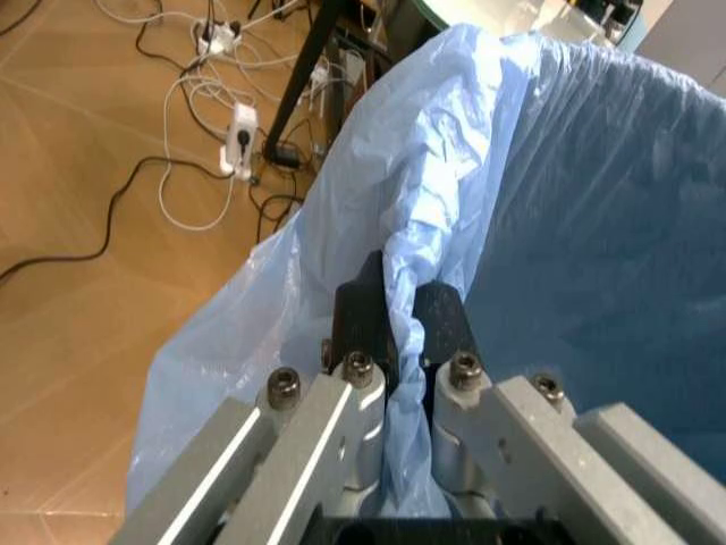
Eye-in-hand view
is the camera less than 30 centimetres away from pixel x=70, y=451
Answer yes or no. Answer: no
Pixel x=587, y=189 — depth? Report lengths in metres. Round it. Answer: 0.18 metres
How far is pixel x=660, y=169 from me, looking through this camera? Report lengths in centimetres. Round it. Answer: 18 centimetres
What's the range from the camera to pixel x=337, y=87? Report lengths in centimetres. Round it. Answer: 158 centimetres
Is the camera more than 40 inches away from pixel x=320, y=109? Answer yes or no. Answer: yes
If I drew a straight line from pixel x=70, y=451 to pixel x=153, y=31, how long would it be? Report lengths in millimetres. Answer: 1141 millimetres
